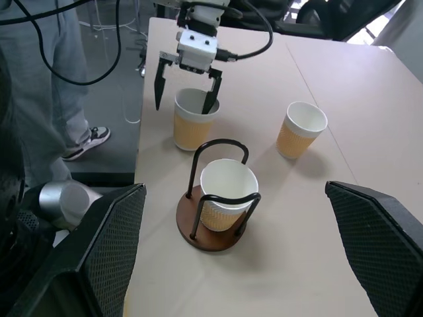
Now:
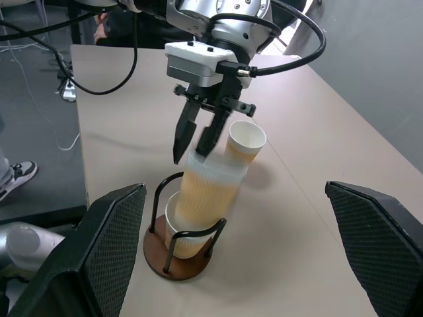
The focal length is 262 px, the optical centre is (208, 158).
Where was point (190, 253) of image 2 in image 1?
[220, 227]
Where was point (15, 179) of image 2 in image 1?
[91, 140]
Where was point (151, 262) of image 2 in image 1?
[180, 226]
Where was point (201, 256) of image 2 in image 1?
[231, 233]
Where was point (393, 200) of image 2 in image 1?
on the gripper
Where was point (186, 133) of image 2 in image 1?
moved
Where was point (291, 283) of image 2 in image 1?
[326, 285]
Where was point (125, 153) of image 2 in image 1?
hidden
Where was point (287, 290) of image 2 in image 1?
[319, 291]
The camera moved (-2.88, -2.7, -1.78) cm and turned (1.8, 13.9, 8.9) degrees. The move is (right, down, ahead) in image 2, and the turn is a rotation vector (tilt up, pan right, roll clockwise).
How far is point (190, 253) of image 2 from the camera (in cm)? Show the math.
Match in image 1: (220, 227)
Lens distortion: small
With the camera's turn undone = (220, 227) rotated by (-1.8, -13.9, -8.9) degrees = (167, 239)
Parallax in x = 167 - 190 = -23 px
Pixels from centre = 167 - 208 = -41 px
Depth = (focal length * move right - pixels from centre * move ahead) / parallax = (262 * (-2.88) - (-41) * (-1.78)) / (-23) = (-754.56 - 72.98) / (-23) = -827.54 / (-23) = 36.0 cm
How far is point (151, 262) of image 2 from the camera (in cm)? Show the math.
Match in image 1: (180, 226)
Lens distortion: small
With the camera's turn undone = (180, 226) rotated by (-1.8, -13.9, -8.9) degrees = (125, 248)
Parallax in x = 125 - 151 = -26 px
Pixels from centre = 125 - 208 = -83 px
Depth = (focal length * move right - pixels from centre * move ahead) / parallax = (262 * (-2.88) - (-83) * (-1.78)) / (-26) = (-754.56 - 147.74) / (-26) = -902.3 / (-26) = 34.7 cm
